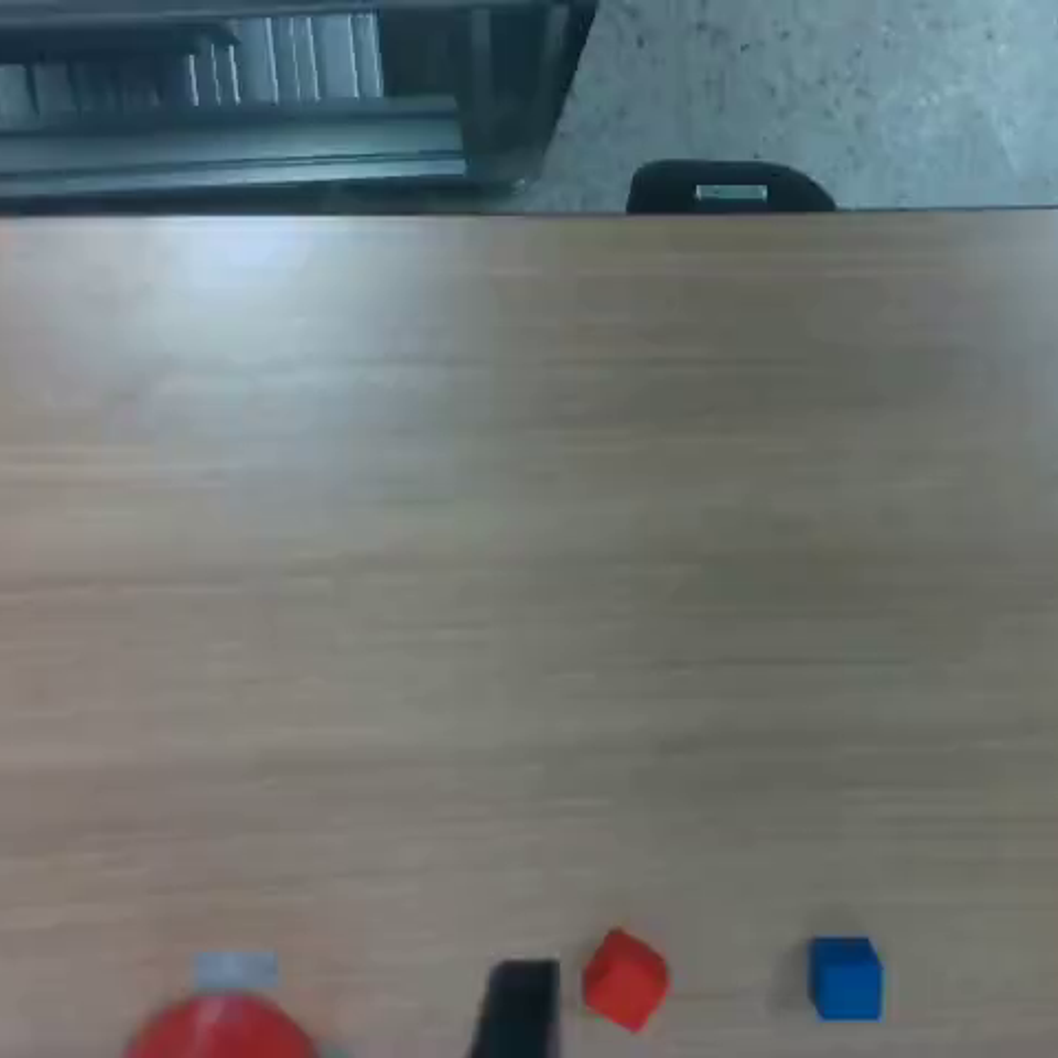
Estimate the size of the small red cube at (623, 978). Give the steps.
Real span ≈ 3.4 cm
Opposite edges: (591, 958), (660, 1002)
Span in pixels = √((660 - 591)² + (1002 - 958)²) = 82 px
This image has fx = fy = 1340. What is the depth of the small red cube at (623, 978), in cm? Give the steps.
Distance from the camera = focal length · real span / span in pixels = 1340 · 3.4 / 82 = 55.6 cm
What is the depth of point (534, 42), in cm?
56.0
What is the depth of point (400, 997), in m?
0.565
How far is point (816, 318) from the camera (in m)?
0.543
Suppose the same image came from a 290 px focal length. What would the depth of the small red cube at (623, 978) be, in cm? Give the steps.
Distance from the camera = focal length · real span / span in pixels = 290 · 3.4 / 82 = 12.0 cm
